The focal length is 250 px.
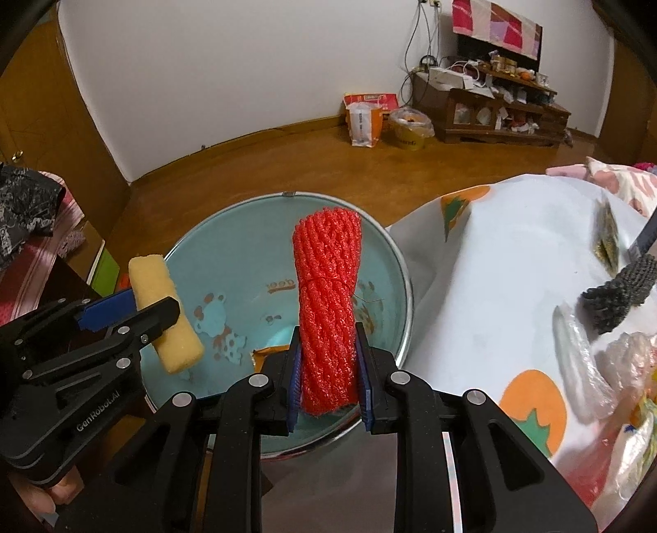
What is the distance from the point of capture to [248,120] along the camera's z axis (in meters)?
1.534

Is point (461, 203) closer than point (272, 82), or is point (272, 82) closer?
point (461, 203)

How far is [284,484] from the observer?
0.791ft

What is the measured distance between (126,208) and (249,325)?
75.13 inches

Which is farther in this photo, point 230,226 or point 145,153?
point 145,153

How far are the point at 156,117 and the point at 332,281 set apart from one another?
203.6 centimetres

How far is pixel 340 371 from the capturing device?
0.092 metres

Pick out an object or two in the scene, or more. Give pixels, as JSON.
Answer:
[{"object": "dark net sleeve", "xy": [616, 297]}, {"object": "red foam net sleeve", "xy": [327, 304]}]

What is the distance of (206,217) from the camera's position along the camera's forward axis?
122.3 centimetres

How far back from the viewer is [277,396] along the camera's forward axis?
7.2cm

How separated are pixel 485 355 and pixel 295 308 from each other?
286 millimetres

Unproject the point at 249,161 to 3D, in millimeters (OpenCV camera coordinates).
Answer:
(-487, -696, 1490)

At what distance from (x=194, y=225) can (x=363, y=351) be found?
52.62 inches

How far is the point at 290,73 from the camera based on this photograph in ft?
4.259

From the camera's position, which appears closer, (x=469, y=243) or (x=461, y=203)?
(x=469, y=243)

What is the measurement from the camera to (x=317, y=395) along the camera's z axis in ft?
0.288

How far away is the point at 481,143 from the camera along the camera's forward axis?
1362mm

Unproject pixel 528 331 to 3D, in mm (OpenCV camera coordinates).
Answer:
(123, 38, 113)
